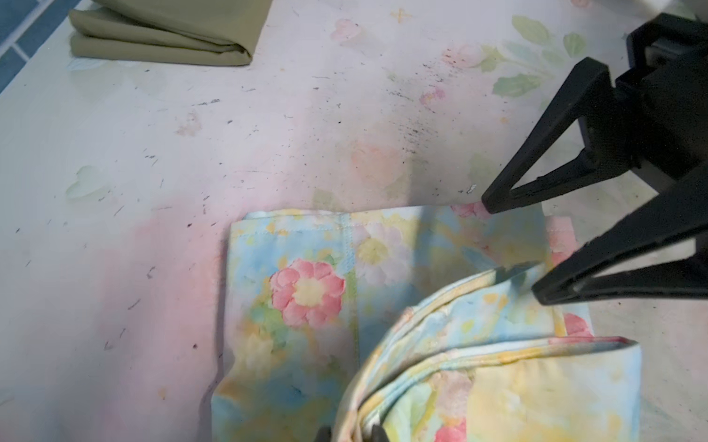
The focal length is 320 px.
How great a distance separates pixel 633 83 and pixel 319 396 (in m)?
0.232

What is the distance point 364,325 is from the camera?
8.37 inches

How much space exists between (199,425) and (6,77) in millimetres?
403

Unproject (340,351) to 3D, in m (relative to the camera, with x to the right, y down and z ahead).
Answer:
(-0.009, 0.083, 0.205)

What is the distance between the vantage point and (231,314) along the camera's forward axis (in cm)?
21.7

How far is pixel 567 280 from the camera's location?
0.453ft

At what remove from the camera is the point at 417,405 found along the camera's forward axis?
13.2 centimetres

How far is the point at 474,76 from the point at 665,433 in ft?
1.010

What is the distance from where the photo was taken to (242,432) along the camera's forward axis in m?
0.183

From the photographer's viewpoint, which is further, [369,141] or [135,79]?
[135,79]

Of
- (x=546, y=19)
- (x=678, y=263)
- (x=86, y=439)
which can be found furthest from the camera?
(x=546, y=19)

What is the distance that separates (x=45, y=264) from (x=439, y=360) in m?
0.301

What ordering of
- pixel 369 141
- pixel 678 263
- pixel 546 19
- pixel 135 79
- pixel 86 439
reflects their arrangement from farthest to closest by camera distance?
pixel 546 19, pixel 135 79, pixel 369 141, pixel 86 439, pixel 678 263

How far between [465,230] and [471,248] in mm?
14

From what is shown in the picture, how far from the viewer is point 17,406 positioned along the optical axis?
7.73 inches

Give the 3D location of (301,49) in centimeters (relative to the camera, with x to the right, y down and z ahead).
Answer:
(-5.7, -17.1, 35.8)

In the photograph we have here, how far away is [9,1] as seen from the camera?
14.69 inches

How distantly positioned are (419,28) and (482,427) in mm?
370

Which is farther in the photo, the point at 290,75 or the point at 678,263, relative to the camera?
the point at 290,75

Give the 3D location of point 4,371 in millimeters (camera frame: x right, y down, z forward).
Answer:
(-242, 97, 206)

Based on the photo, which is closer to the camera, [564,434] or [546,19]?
[564,434]

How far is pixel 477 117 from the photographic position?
1.023 feet

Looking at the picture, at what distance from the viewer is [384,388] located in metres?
0.119
